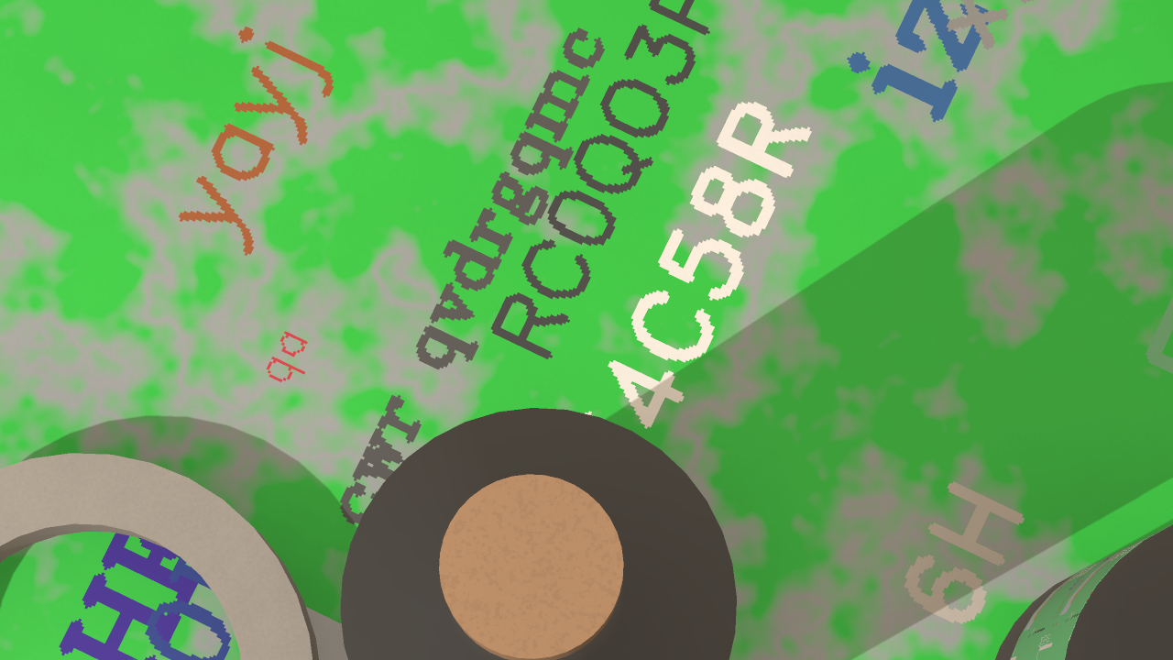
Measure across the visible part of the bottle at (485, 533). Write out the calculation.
Physical span ≈ 7.0 cm
Edge pixels: (355, 533), (722, 533)
Apparent span = 722 - 355 = 367 px
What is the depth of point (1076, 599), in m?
0.812
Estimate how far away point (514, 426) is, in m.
0.746
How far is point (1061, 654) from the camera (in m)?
0.793
